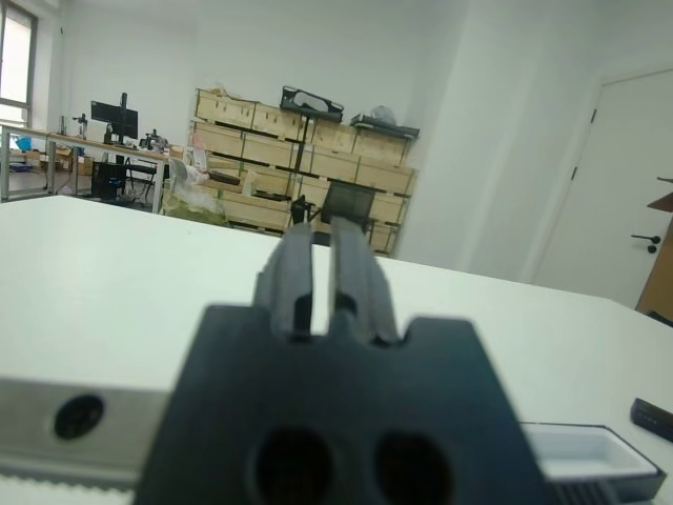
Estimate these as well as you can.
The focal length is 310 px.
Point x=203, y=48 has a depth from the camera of 11.0 feet.
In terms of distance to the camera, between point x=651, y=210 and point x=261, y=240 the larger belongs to point x=651, y=210.
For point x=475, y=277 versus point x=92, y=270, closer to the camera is point x=92, y=270.
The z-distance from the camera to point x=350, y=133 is 10.6 feet.
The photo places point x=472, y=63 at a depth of 9.2 feet.
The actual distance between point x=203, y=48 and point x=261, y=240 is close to 12.0 feet.
